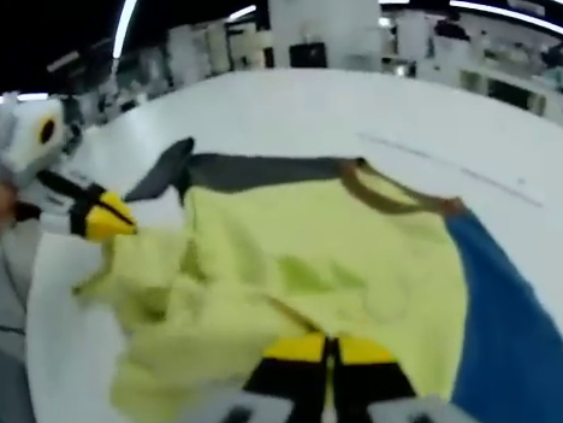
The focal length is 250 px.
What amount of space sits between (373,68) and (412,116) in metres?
2.55

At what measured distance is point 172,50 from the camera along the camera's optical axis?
14.362ft

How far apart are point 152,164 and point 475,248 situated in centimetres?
48.8

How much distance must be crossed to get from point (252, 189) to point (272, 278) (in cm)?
13.2

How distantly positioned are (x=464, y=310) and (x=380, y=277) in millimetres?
63

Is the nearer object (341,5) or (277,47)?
(341,5)

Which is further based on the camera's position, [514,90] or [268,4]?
[268,4]

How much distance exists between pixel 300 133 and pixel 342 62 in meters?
2.51

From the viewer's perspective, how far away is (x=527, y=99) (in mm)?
1505

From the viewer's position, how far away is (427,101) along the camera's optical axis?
0.49 meters

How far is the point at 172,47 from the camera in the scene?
14.268 feet

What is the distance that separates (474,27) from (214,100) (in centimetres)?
502.2

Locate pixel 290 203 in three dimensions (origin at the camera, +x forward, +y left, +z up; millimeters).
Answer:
(241, -9, 8)

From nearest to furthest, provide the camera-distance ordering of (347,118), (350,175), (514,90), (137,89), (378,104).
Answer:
(350,175), (347,118), (378,104), (514,90), (137,89)

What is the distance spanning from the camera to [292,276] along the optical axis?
16.6cm

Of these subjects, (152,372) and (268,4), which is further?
(268,4)

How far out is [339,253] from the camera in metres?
0.18

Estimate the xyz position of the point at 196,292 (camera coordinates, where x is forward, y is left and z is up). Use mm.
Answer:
(141, 52, -47)

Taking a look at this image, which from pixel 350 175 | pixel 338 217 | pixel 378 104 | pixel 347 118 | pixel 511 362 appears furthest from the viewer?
pixel 378 104

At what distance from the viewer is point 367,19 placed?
2.26 metres

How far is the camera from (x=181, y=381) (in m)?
0.10

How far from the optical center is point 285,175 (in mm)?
290

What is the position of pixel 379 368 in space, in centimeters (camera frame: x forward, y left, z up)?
(7.4, -3.3, -5.7)
